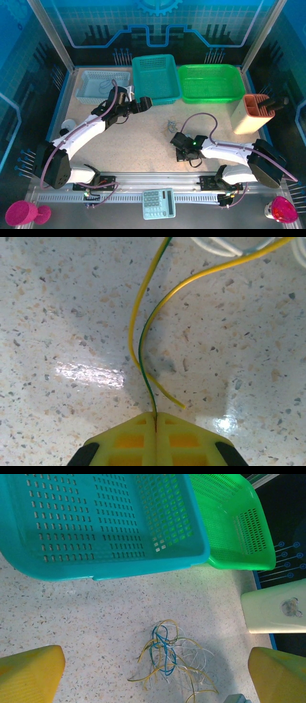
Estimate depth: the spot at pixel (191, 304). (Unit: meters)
~0.080 m.
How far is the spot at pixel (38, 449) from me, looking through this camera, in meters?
~0.109 m.
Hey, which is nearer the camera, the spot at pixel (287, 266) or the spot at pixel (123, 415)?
The spot at pixel (287, 266).
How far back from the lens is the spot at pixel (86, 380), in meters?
~0.094 m.
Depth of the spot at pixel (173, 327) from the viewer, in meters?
~0.083 m.
